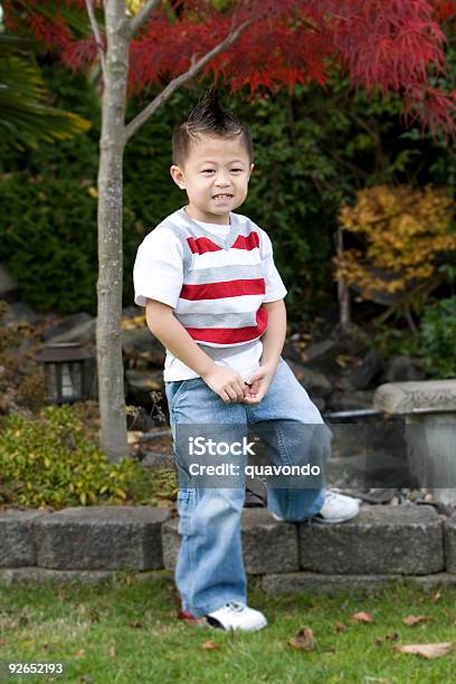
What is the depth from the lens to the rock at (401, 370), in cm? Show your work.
Opposite edges: (384, 373), (425, 373)
True size parallel to the image plane: about 25.9 cm
Size in pixels = 425 - 384 = 41 px
Focal length: about 980 px
Depth = focal length * true size / size in pixels = 980 * 25.9 / 41 = 619.1 cm
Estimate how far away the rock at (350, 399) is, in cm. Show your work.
Opposite edges: (327, 401), (372, 400)
True size parallel to the image plane: about 26.8 cm
Size in pixels = sqrt((372 - 327)^2 + (401 - 400)^2) = 45 px
Depth = focal length * true size / size in pixels = 980 * 26.8 / 45 = 583.6 cm
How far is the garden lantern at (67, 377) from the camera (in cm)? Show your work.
Opposite edges: (67, 343), (67, 403)
True size parallel to the image plane: about 28.7 cm
Size in pixels = 403 - 343 = 60 px
Depth = focal length * true size / size in pixels = 980 * 28.7 / 60 = 468.8 cm
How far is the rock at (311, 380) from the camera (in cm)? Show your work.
Opposite edges: (291, 360), (321, 394)
True size parallel to the image plane: about 27.2 cm
Size in pixels = sqrt((321 - 291)^2 + (394 - 360)^2) = 45 px
Depth = focal length * true size / size in pixels = 980 * 27.2 / 45 = 592.4 cm
